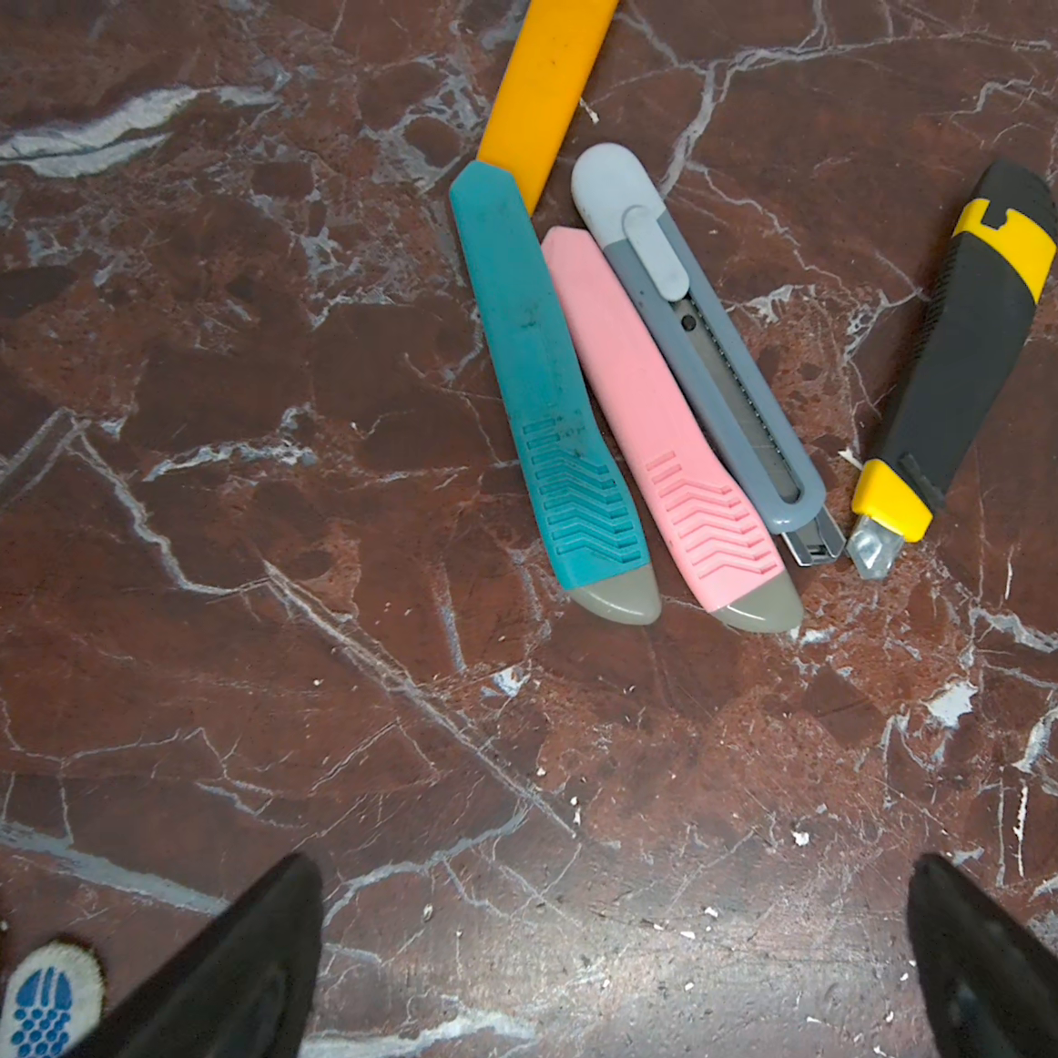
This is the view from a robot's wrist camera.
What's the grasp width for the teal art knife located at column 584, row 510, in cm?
I'd estimate 2.8 centimetres.
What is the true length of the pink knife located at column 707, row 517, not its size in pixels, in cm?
Roughly 15.7 centimetres at its longest.
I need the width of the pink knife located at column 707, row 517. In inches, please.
That'd be about 1.1 inches.
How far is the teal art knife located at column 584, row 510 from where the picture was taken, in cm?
Close to 21.1 centimetres.
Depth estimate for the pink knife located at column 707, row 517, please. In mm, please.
Roughly 218 millimetres from the viewpoint.
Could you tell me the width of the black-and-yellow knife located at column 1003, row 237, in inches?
I'd say 1.4 inches.
